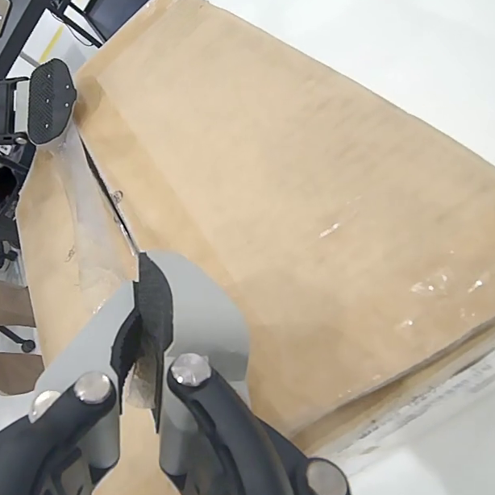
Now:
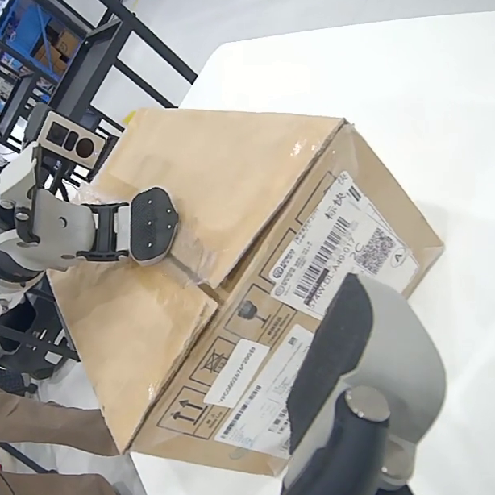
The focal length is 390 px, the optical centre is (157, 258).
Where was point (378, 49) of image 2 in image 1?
out of view
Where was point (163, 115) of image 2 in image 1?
[205, 19]
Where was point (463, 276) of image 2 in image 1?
out of view
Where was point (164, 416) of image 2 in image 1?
out of view
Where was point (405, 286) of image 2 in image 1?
out of view
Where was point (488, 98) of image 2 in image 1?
out of view
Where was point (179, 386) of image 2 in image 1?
out of view
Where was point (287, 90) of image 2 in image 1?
out of view
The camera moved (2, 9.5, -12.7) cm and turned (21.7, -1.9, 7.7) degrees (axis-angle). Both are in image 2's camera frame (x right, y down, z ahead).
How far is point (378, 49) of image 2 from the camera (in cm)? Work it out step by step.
In image 1: out of view, so can't triangulate
Estimated depth ≈ 43.4 cm
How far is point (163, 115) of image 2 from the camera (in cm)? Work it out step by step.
In image 1: (205, 19)
Lens distortion: too large to triangulate
Estimated depth ≈ 41.1 cm
